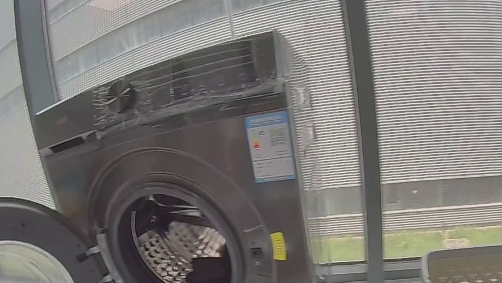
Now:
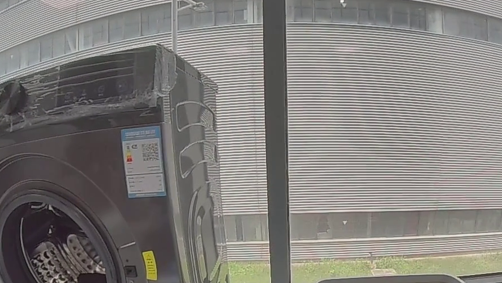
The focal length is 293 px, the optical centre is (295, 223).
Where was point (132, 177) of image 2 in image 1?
[260, 162]
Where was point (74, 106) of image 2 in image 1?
[193, 98]
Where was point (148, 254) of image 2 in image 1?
[277, 235]
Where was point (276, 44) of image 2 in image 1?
[356, 14]
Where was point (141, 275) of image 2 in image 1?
[268, 256]
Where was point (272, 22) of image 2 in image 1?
out of view
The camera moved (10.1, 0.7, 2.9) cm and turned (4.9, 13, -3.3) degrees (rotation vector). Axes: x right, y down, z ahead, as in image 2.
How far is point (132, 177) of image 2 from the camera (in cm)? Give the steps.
In image 1: (260, 162)
Lens distortion: too large to triangulate
Depth ≈ 43.7 cm
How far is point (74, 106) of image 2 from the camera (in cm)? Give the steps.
In image 1: (193, 98)
Lens distortion: too large to triangulate
Depth ≈ 38.8 cm
